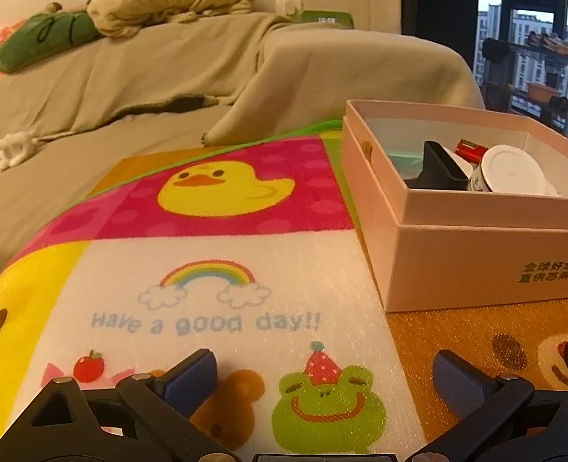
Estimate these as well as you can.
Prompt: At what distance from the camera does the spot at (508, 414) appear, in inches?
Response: 2.5 in

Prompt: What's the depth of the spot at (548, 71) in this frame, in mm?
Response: 1846 mm

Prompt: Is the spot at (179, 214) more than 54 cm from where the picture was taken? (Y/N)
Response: N

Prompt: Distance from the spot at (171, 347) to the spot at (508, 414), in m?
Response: 0.147 m

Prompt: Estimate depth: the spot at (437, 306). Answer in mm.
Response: 171 mm

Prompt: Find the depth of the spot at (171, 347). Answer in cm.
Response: 16.4 cm

